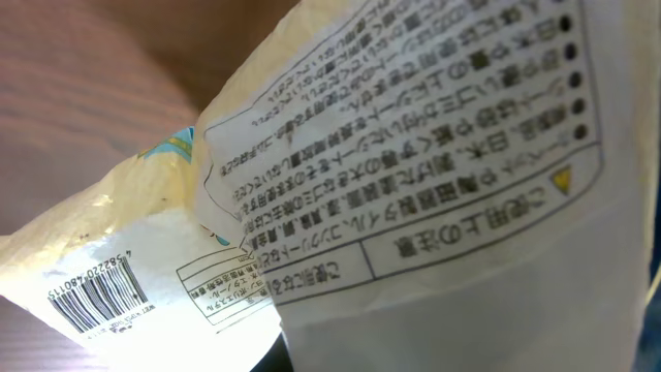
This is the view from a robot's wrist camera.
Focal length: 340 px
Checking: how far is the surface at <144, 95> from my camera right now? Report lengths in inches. 9.4 in
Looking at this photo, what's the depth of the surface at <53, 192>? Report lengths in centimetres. 23.2 cm
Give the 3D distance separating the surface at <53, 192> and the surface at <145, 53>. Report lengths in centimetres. 11.7 cm
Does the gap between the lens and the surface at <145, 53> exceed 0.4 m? no
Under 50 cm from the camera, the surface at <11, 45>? yes
